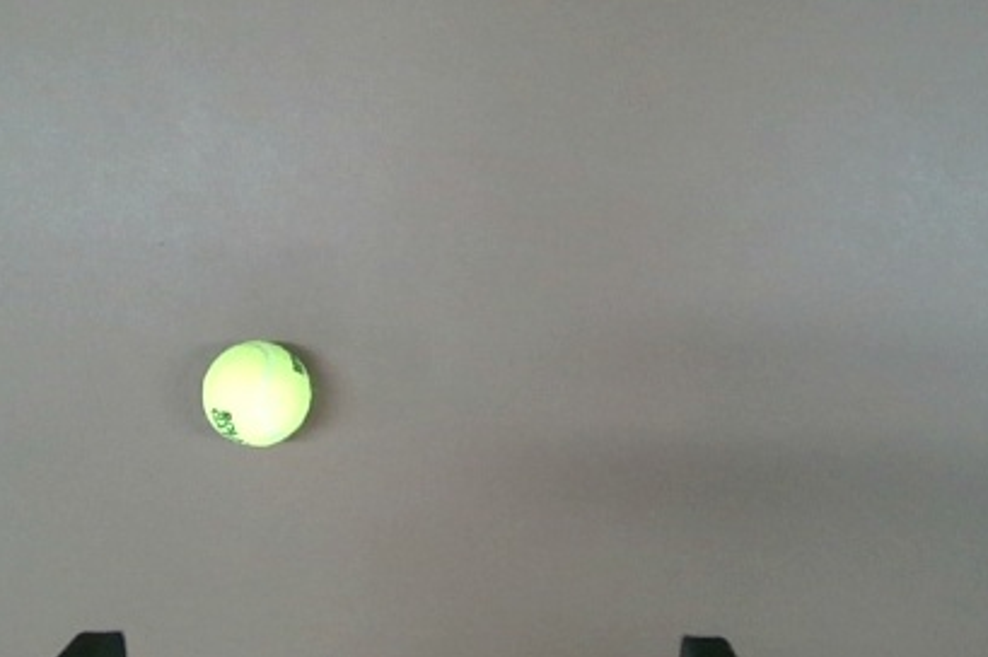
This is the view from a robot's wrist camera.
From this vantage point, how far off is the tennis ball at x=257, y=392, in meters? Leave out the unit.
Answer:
0.586
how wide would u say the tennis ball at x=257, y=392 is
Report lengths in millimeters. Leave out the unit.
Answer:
66
